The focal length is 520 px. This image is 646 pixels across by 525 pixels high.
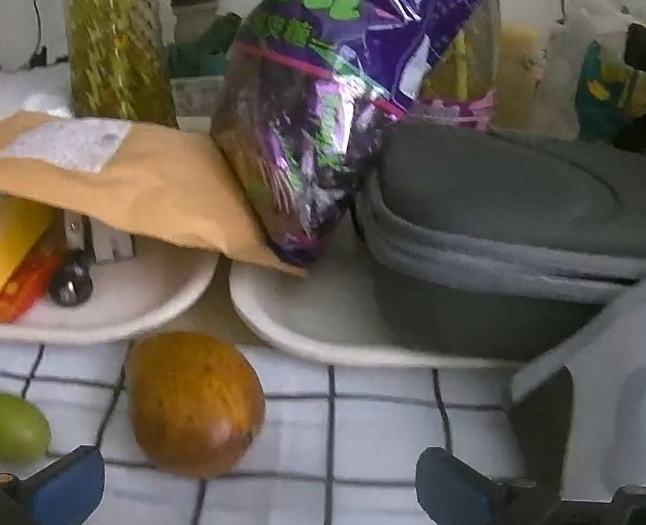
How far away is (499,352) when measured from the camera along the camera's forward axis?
7.76 inches

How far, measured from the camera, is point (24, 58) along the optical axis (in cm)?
79.7

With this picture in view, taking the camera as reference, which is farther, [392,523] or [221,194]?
[221,194]

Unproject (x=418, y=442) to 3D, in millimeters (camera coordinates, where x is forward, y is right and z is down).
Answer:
(193, 38, 69)

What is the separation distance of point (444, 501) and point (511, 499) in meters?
0.025

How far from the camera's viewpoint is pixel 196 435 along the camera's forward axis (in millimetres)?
165

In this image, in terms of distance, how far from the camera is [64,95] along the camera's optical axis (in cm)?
32.8

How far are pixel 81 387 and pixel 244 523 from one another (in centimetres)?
10.0

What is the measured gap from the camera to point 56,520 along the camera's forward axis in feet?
0.290

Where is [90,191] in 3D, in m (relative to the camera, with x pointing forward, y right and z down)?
(0.215, -0.102, -0.034)

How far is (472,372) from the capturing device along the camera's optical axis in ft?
0.739

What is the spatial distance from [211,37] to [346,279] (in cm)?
47.3

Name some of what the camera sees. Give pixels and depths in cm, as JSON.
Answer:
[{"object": "green fruit", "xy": [11, 427], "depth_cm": 16.6}, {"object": "mango", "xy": [194, 403], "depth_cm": 17.0}]

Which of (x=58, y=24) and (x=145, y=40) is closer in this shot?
(x=145, y=40)

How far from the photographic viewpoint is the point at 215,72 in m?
0.599

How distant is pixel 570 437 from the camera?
15.7 centimetres

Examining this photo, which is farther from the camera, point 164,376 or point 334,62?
point 334,62

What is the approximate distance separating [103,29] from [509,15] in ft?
2.214
